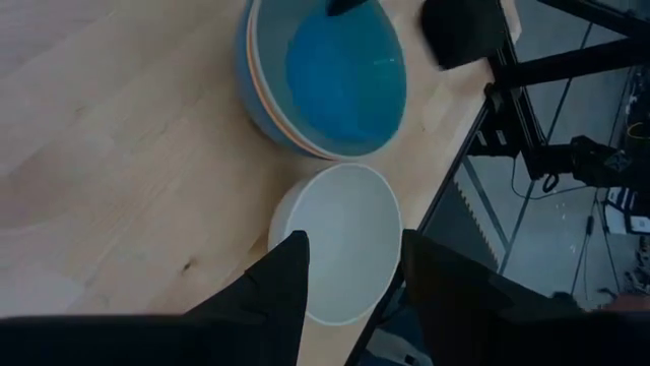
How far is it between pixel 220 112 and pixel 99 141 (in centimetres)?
9.7

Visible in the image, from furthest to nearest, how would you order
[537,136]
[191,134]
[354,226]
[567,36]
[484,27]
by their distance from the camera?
[567,36]
[537,136]
[354,226]
[191,134]
[484,27]

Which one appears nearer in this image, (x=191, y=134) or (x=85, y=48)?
(x=85, y=48)

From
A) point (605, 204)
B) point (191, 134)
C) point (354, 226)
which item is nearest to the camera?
point (191, 134)

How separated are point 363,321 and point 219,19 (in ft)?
1.230

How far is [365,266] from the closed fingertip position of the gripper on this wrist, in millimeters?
248

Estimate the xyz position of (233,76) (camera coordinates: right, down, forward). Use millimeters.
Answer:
(-86, -100, 300)

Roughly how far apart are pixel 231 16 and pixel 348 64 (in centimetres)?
11.8

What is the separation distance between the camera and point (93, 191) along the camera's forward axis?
0.235 m

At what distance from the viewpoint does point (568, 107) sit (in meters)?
2.949

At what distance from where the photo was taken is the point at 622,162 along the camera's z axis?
632 mm

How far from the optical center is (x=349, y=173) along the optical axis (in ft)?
1.109

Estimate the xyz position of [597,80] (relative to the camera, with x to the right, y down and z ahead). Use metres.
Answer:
(2.877, -1.119, 3.461)

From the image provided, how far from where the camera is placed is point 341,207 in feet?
1.222

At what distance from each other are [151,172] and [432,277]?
0.804 ft

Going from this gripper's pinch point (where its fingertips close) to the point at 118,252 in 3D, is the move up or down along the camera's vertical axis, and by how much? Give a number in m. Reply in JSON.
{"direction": "down", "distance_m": 0.031}

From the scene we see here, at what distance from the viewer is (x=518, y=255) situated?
248.6 centimetres

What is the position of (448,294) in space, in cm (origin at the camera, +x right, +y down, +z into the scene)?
(2.7, 2.4, 7.4)

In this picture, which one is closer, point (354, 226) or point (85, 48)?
point (85, 48)

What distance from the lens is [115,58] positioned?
0.791 feet

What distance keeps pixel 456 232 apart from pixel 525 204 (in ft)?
3.415

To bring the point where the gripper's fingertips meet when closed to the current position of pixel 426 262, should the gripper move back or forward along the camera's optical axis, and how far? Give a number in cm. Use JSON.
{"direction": "back", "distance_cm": 2.5}

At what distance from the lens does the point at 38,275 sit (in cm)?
21.7

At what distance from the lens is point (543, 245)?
9.258 feet

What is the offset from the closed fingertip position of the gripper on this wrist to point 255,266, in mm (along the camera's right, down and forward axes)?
(-27, 0, -33)

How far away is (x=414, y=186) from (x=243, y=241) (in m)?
0.276
